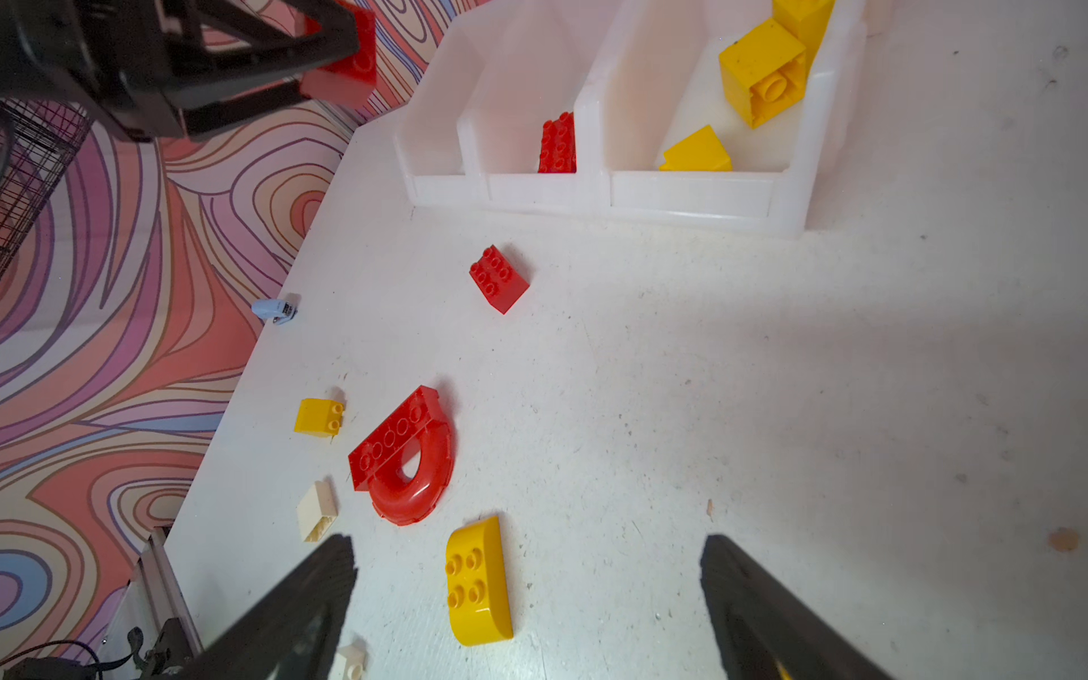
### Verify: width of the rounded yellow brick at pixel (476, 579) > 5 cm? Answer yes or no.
no

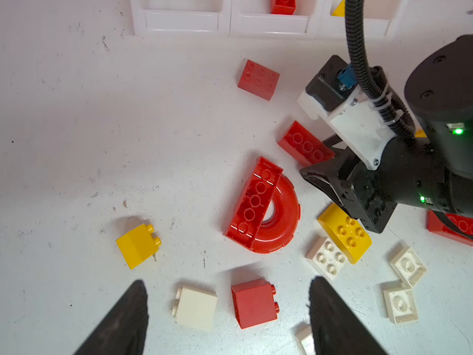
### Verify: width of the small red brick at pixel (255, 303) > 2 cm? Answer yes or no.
yes

